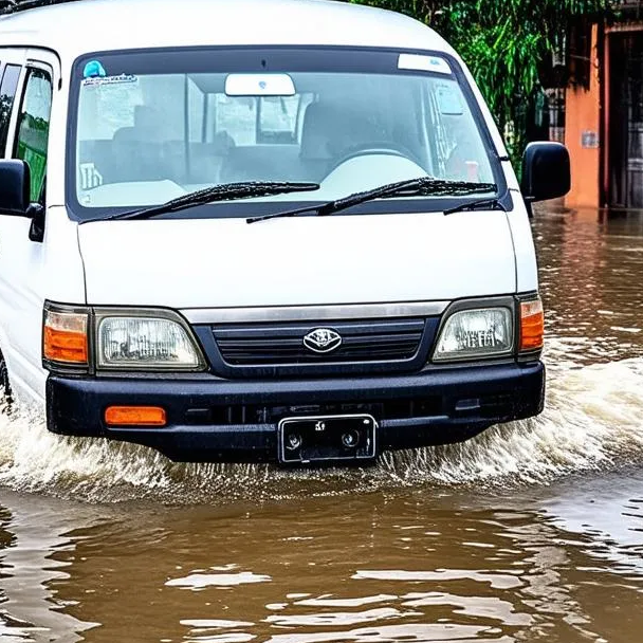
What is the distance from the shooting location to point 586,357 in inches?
460

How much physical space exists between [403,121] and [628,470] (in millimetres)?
1808

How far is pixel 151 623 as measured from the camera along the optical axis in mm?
5673

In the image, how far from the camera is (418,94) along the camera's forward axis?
788 cm

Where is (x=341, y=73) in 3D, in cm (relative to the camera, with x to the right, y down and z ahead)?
(8, -104, 778)

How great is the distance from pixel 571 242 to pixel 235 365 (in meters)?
15.8

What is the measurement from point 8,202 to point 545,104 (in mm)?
26105

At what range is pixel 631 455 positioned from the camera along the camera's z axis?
8.45m

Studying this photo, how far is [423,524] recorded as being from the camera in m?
6.95

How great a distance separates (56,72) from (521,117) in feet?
60.7

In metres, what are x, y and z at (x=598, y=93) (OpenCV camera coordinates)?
(4.63, -3.82, 31.30)

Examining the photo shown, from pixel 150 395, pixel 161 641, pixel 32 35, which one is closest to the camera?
pixel 161 641

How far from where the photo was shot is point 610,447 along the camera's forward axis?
8581 mm

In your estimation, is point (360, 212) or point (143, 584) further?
point (360, 212)

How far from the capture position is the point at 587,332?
1313cm

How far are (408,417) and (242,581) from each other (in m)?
1.15

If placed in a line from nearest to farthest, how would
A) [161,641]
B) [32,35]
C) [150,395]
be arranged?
[161,641] → [150,395] → [32,35]

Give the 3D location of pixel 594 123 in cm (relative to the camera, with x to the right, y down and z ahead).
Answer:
(459, -333, 3136)

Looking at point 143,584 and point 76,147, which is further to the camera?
point 76,147

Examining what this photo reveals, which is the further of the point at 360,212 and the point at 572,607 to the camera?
the point at 360,212

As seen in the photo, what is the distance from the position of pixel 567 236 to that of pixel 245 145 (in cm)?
1624

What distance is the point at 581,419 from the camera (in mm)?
9092

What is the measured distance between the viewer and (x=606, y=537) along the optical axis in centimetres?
680
